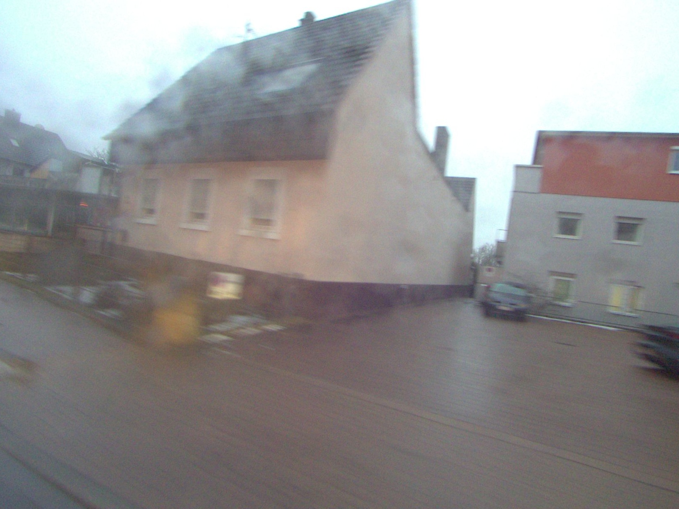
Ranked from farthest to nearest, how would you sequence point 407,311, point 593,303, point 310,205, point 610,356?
1. point 593,303
2. point 407,311
3. point 610,356
4. point 310,205

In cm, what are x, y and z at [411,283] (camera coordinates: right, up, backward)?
(293, -114, -1685)

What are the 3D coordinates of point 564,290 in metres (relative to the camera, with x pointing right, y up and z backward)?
(12.65, -1.93, -22.99)

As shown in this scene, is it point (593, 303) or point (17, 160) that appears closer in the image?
point (593, 303)

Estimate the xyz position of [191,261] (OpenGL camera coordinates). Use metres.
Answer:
(-3.97, -0.20, -11.47)

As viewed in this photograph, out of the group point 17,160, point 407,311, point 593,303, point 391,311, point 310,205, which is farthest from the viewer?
point 17,160

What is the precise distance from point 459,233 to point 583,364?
19990 mm

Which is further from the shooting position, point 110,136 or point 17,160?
point 17,160

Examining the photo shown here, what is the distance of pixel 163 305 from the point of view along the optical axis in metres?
5.31

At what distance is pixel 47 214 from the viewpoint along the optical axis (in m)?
28.4

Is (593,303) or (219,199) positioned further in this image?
(593,303)

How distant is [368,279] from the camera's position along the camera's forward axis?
12111 millimetres

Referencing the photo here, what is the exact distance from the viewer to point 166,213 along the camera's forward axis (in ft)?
40.7

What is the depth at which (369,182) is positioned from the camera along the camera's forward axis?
11.1m

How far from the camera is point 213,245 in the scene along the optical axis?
1100 centimetres

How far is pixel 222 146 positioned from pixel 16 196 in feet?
90.6

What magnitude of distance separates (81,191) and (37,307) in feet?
71.1

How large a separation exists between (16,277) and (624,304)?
2550cm

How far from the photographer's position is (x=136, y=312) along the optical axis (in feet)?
20.5

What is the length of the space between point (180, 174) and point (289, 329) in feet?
21.6

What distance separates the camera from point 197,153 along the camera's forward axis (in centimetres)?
1101

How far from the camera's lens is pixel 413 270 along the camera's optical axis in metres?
16.8

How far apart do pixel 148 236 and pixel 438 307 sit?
36.9 ft
